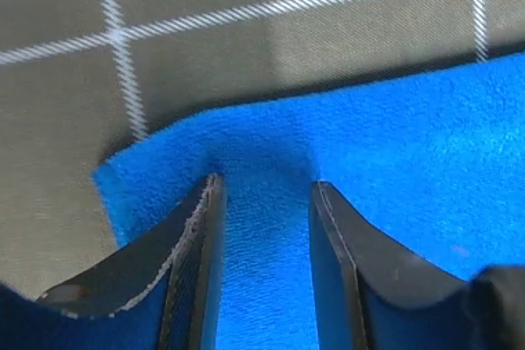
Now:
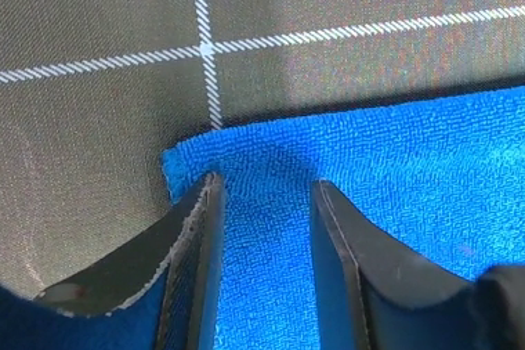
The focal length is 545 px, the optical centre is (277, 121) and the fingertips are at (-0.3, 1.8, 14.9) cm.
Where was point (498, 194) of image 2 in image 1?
[443, 178]
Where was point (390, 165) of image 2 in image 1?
[326, 155]
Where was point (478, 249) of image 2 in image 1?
[426, 235]
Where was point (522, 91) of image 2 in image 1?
[460, 72]
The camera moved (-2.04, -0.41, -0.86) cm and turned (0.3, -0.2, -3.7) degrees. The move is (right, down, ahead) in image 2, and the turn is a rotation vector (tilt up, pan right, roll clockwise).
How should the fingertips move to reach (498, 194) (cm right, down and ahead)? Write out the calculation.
Match in image 1: (443, 178)
Lens distortion: small
Corrected for the turn = (443, 178) rotated by (-0.3, 0.2, 3.7) degrees = (441, 192)
Parallax in x = 441 - 498 = -57 px
Pixels from centre = 441 - 277 = 164 px
Depth = (focal length · move right - pixels from centre · move ahead) / parallax = (545 · (-2.04) - 164 · (-0.86)) / (-57) = (-1111.8 - (-141.04)) / (-57) = -970.76 / (-57) = 17.0 cm
Right of the camera = (x - centre x) · depth / focal length = (498 - 277) · 17.0 / 545 = 6.9 cm
Down from the camera = (y - centre y) · depth / focal length = (194 - 121) · 17.0 / 545 = 2.3 cm
From the fingertips = (right, down, depth) - fingertips = (6.9, 2.3, 17.0) - (-0.3, 1.8, 14.9) = (7.2, 0.5, 2.1) cm
Between the fingers? no
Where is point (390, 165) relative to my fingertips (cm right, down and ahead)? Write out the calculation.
Match in image 1: (326, 155)
Lens distortion: small
Corrected for the turn = (326, 155) rotated by (-0.3, 0.2, 3.7) degrees = (326, 161)
Parallax in x = 326 - 390 = -64 px
Pixels from centre = 326 - 277 = 49 px
Depth = (focal length · move right - pixels from centre · move ahead) / parallax = (545 · (-2.04) - 49 · (-0.86)) / (-64) = (-1111.8 - (-42.14)) / (-64) = -1069.66 / (-64) = 16.7 cm
Right of the camera = (x - centre x) · depth / focal length = (390 - 277) · 16.7 / 545 = 3.5 cm
Down from the camera = (y - centre y) · depth / focal length = (165 - 121) · 16.7 / 545 = 1.3 cm
From the fingertips = (right, down, depth) - fingertips = (3.5, 1.3, 16.7) - (-0.3, 1.8, 14.9) = (3.8, -0.5, 1.8) cm
Between the fingers? maybe
